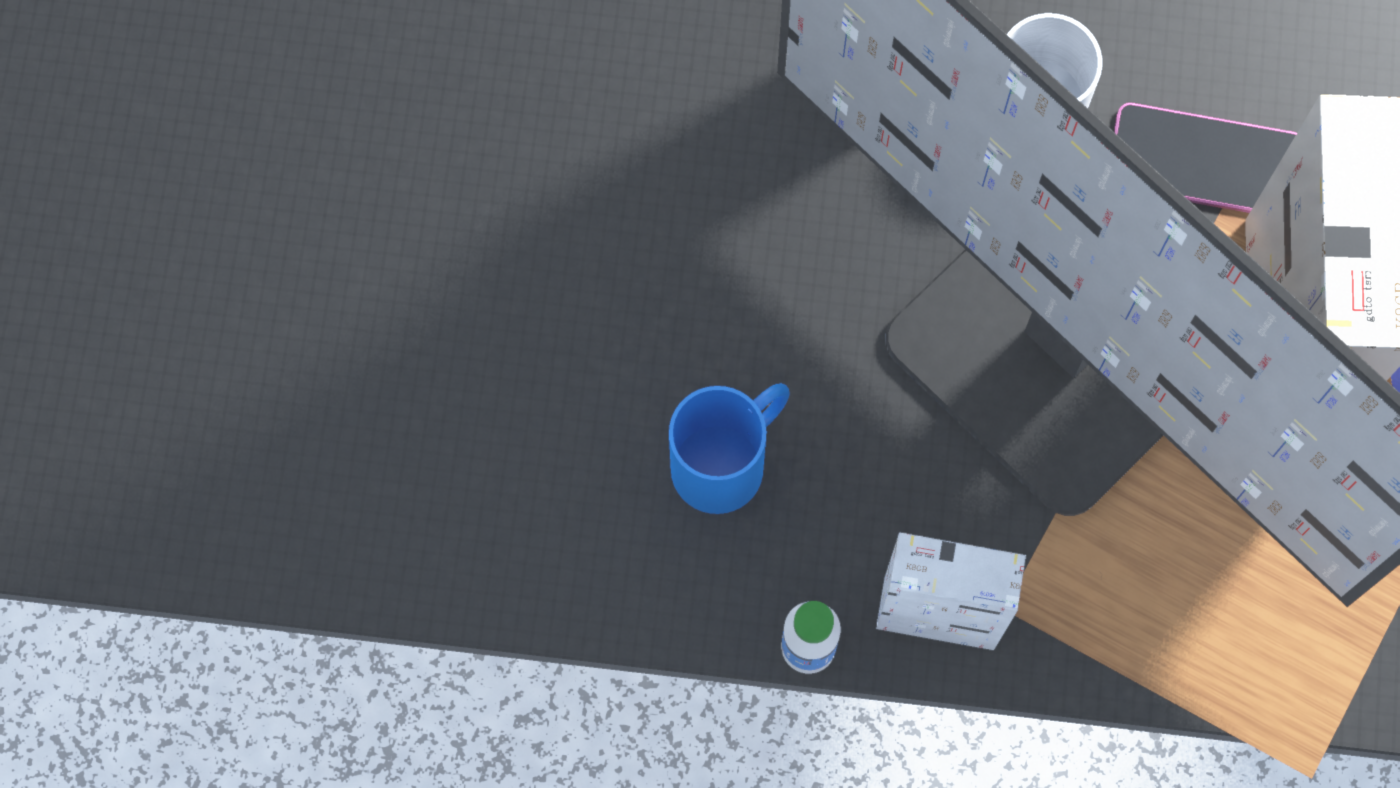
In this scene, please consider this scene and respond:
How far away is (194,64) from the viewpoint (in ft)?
7.211

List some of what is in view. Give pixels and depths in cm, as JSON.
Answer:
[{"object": "bottle", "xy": [810, 637], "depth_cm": 195.6}]

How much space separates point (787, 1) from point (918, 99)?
5.42 inches

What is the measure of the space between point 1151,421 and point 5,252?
0.935m

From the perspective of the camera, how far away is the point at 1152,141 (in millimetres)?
2168

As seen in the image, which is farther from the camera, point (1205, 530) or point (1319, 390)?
point (1205, 530)

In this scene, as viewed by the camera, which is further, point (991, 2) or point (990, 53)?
point (991, 2)

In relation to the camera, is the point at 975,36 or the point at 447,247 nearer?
the point at 975,36

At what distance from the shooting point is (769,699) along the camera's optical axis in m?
2.893

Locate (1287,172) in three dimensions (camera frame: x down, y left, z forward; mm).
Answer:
(-168, -446, 1999)

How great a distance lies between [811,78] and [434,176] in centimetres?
34.0

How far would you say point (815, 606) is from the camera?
196.2 centimetres

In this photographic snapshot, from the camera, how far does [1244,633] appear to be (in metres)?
2.066

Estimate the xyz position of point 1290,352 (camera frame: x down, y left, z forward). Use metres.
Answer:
(-0.027, -0.381, 1.698)

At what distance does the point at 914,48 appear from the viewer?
5.970 feet

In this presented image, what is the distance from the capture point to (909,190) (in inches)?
80.79

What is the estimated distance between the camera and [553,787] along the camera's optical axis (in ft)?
9.408

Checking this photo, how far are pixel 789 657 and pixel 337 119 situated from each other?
58.9 cm
